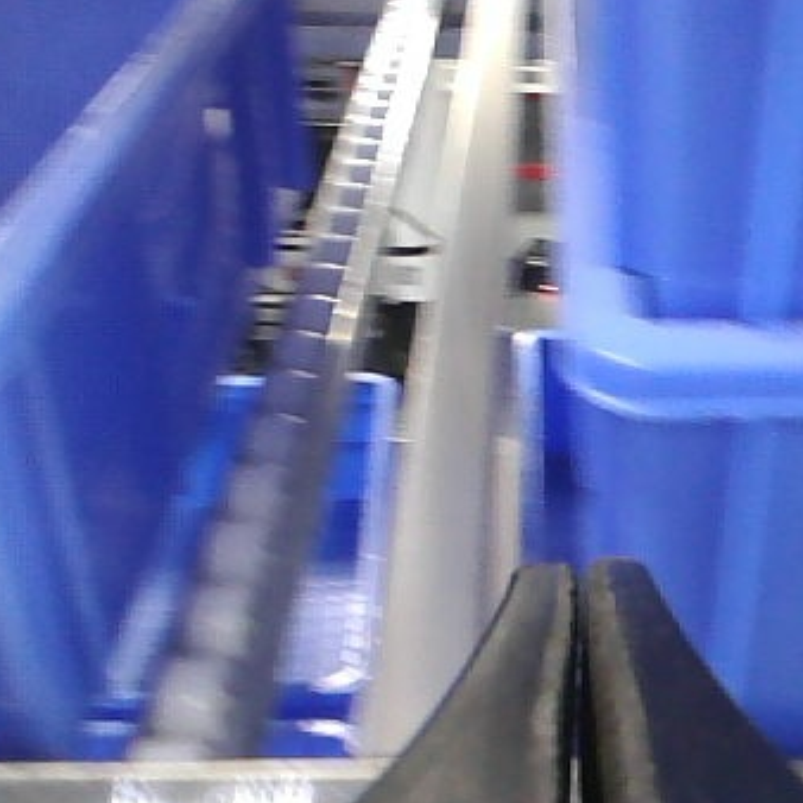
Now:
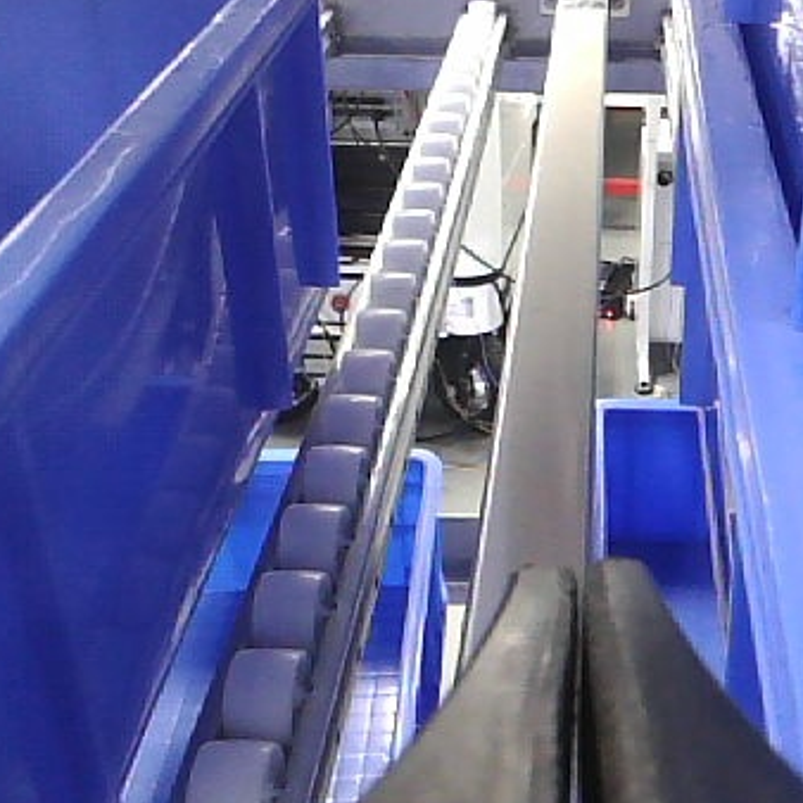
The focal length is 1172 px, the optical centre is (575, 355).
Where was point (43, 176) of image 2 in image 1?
[60, 106]
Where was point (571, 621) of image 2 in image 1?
on the gripper
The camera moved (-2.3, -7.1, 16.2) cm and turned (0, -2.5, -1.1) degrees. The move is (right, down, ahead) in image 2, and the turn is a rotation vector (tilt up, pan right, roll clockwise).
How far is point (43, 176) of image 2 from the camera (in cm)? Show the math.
In image 1: (60, 106)
Lens distortion: small
Corrected for the turn = (60, 106) rotated by (0, 2.5, 1.1) degrees = (125, 101)
Shift in x = 125 − 43 = 82 px
Pixels from centre = 125 − 575 = -450 px
Depth = (focal length × move right − pixels from centre × move ahead) / shift = (1172 × (-2.3) − (-450) × 16.2) / 82 = (-2695.6 − (-7290)) / 82 = 4594.4 / 82 = 56.0 cm
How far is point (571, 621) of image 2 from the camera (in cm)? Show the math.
In image 1: it moves with the camera, so can't triangulate
Depth by eye ≈ 10.2 cm
